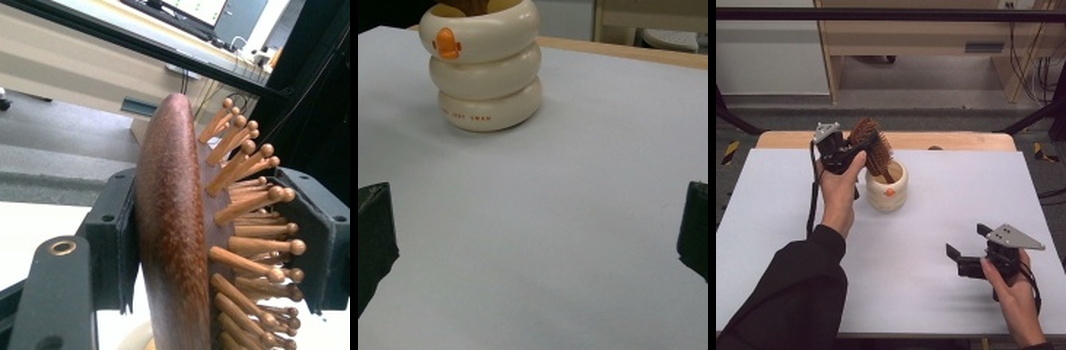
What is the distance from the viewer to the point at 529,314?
164mm

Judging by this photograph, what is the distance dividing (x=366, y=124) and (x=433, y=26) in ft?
0.467

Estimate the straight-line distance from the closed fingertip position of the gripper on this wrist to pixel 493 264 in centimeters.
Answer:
9.1

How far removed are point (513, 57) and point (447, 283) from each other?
0.181 metres

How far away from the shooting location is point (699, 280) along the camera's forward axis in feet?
0.575

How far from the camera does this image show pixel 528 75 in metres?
0.274

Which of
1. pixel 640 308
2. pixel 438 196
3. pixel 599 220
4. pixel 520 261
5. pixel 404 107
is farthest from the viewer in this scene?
pixel 404 107

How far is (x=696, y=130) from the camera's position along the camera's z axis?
279 mm

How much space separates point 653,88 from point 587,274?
237mm

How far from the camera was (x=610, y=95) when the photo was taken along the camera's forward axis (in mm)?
334

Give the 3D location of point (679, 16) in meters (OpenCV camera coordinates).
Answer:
(0.569, -0.618, 1.273)

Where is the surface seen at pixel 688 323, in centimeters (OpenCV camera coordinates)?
(7.5, 7.2, 15.9)

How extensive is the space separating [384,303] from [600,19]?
150.8 centimetres

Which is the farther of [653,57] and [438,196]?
[653,57]

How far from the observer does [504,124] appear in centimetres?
28.6

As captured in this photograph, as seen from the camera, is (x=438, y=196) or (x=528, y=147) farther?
(x=528, y=147)

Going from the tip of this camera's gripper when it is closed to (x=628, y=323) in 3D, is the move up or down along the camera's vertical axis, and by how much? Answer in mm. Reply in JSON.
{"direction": "down", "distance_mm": 67}

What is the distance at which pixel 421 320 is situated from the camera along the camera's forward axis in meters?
0.163

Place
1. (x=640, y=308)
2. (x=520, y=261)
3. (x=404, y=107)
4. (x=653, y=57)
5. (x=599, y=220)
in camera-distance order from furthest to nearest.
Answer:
(x=653, y=57)
(x=404, y=107)
(x=599, y=220)
(x=520, y=261)
(x=640, y=308)

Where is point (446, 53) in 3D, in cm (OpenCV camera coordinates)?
(-6.7, -9.3, 23.8)

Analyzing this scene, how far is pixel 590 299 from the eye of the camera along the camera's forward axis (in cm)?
16.9

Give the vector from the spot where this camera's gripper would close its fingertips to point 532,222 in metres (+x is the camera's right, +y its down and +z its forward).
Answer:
(-0.001, 0.025, 0.098)

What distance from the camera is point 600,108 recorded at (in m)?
0.315

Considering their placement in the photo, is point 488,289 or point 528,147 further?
point 528,147

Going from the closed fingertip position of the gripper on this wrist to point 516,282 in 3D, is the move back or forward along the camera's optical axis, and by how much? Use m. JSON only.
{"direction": "forward", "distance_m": 0.065}

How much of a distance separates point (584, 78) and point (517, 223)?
22.5 cm

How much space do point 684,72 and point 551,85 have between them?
0.148 m
